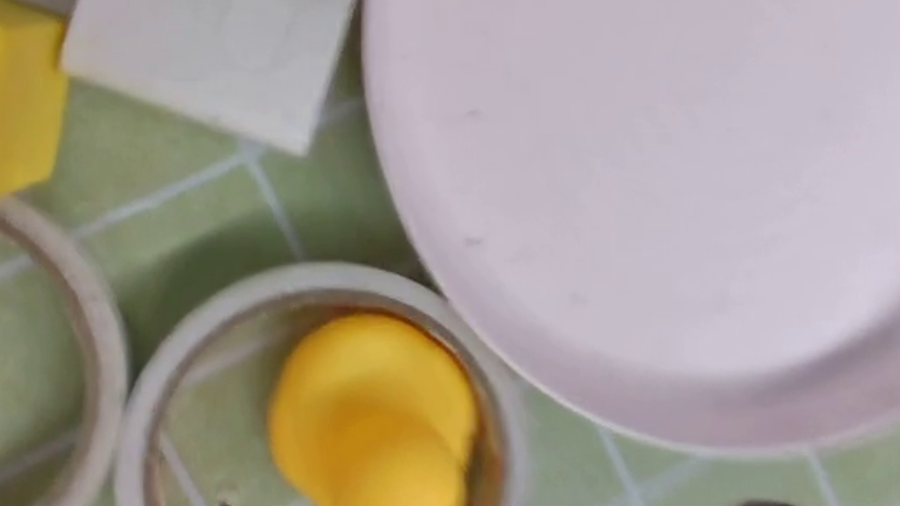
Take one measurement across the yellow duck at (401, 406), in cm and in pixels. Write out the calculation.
Real size ≈ 5.0 cm
Endpoints: (317, 504), (448, 353)
Size in the image = √((448 - 317)² + (504 - 353)²) = 200 px
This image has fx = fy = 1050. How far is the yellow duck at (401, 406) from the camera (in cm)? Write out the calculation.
Distance from the camera = focal length · real size / size in the image = 1050 · 5.0 / 200 = 26.2 cm
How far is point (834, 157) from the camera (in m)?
0.297
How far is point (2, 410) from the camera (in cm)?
25.4
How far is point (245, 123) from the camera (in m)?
0.248
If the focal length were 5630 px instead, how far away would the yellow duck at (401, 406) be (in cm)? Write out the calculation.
Distance from the camera = focal length · real size / size in the image = 5630 · 5.0 / 200 = 140.8 cm
